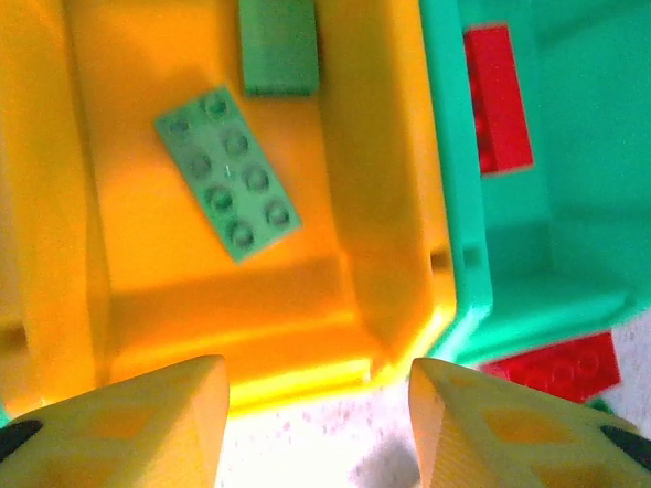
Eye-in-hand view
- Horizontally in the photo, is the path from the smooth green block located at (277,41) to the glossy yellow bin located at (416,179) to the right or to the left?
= right
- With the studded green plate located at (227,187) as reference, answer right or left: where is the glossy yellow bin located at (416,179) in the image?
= right
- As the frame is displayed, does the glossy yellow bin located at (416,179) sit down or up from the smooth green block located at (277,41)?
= down
